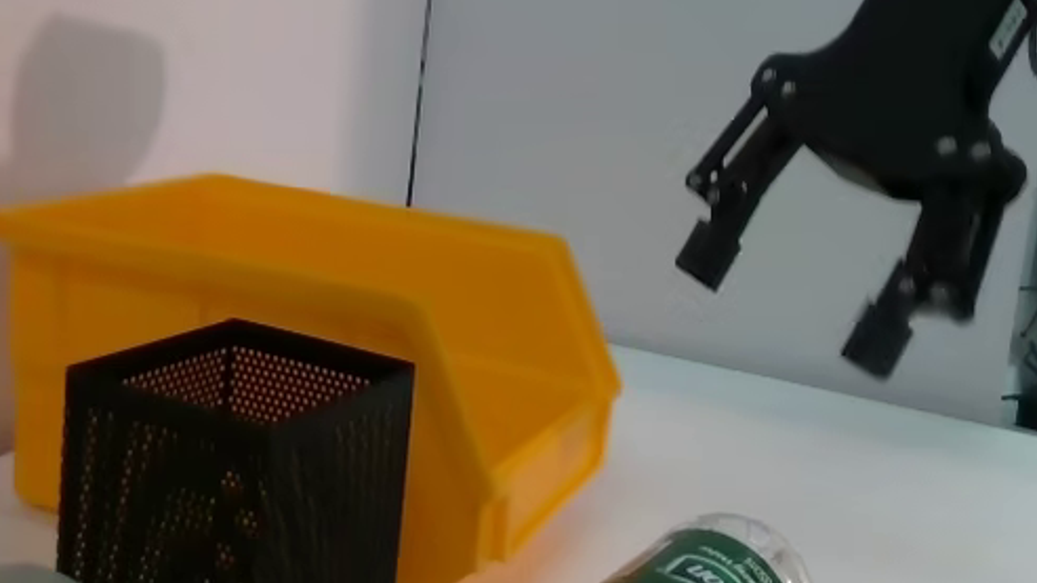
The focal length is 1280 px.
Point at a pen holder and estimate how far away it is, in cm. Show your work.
Pixel: (236, 449)
Opposite edges: (61, 480), (403, 499)
Span in the image = sqrt((403 - 61)^2 + (499 - 480)^2) = 343 px
Actual span: about 9.7 cm
Distance from the camera = focal length * actual span / span in the image = 1280 * 9.7 / 343 = 36.2 cm
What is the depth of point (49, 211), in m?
0.511
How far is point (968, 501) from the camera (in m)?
0.636
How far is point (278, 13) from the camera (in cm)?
72.2
